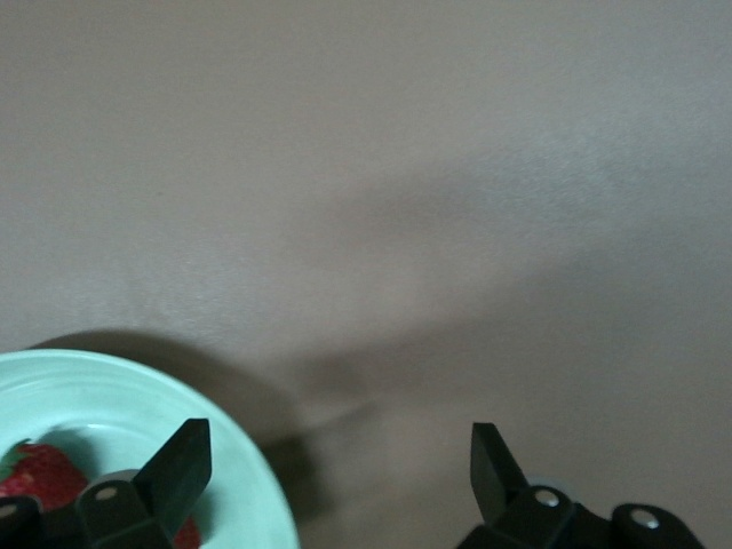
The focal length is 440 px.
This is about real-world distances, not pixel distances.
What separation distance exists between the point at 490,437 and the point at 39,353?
6.88 inches

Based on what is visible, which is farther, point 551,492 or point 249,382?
point 249,382

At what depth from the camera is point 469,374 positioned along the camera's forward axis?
21.1 centimetres

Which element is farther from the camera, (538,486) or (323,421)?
(323,421)

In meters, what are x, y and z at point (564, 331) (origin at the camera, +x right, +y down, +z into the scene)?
(0.094, 0.025, 0.213)

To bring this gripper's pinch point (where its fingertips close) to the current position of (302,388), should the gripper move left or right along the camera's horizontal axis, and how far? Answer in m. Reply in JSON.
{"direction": "left", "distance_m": 0.021}

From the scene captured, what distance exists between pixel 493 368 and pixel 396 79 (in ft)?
0.47

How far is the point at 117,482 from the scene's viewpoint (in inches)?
4.30

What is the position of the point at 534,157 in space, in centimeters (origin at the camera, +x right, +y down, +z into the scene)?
(7.8, -5.8, 20.9)

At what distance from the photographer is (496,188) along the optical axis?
0.21 meters

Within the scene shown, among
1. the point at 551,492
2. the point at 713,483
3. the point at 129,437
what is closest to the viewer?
the point at 551,492

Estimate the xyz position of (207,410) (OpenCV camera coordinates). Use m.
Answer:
(-0.065, 0.053, 0.178)

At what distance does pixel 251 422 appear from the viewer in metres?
0.21

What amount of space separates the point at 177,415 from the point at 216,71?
0.15 meters

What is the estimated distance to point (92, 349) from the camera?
0.20 m

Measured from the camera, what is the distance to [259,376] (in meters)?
0.20

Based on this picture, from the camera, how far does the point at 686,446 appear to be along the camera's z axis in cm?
21.8

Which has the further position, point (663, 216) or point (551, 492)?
point (663, 216)

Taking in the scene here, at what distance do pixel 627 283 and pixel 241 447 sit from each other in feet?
0.63

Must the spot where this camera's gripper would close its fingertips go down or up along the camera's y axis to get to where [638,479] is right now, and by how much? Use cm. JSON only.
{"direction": "down", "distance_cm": 3.7}

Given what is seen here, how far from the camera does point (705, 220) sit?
214 mm

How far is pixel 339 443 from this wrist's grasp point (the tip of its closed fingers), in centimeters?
4.7

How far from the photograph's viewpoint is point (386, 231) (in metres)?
0.21

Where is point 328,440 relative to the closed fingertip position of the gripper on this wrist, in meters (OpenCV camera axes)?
(-0.009, 0.014, 0.044)

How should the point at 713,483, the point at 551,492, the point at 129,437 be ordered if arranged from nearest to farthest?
the point at 551,492 → the point at 129,437 → the point at 713,483

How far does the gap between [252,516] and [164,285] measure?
11.1 centimetres

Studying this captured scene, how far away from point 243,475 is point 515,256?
6.23 inches
